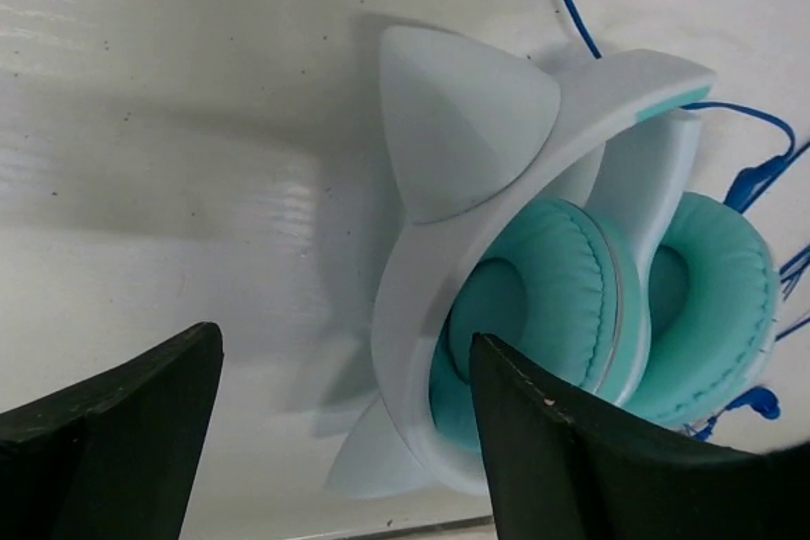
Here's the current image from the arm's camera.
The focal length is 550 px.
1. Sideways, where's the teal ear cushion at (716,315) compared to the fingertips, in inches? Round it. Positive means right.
5
